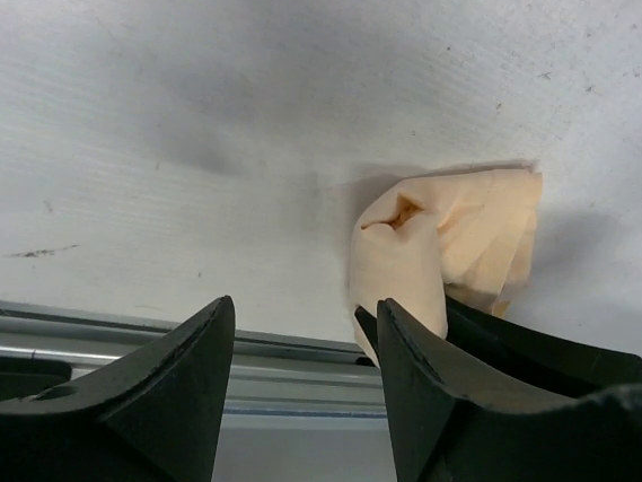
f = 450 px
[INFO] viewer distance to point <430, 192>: 0.200 meters
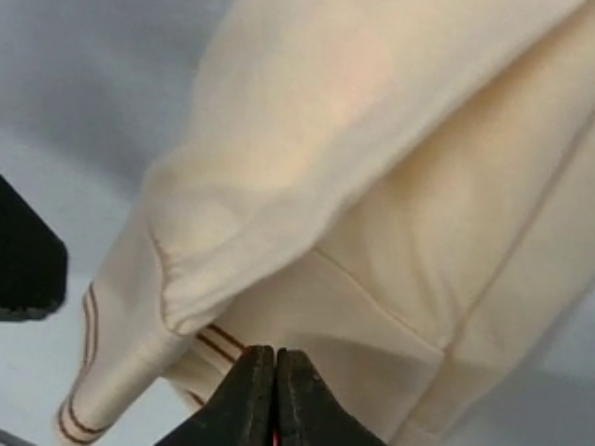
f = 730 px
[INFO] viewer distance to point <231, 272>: 0.134 meters
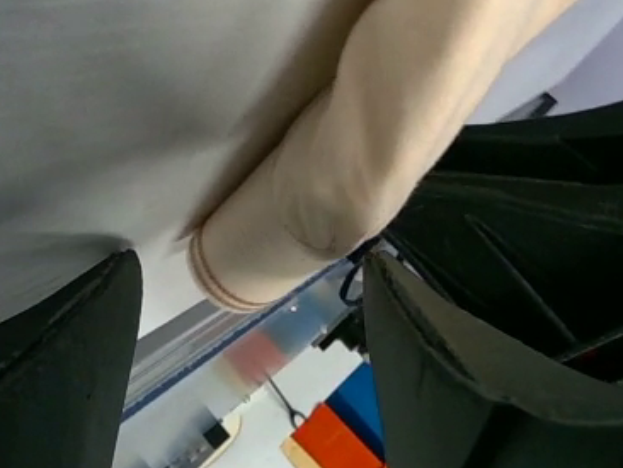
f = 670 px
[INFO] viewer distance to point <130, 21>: 0.084 meters
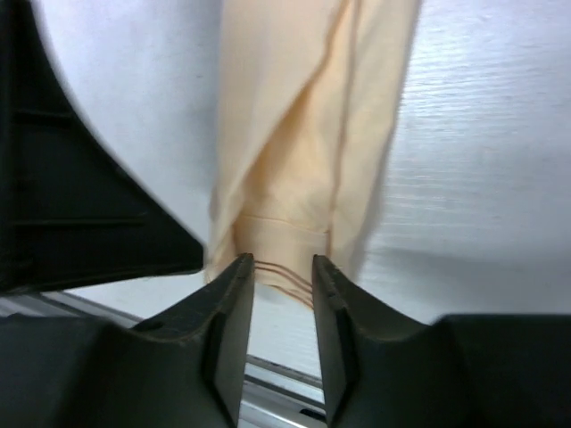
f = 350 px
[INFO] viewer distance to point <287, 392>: 0.234 meters
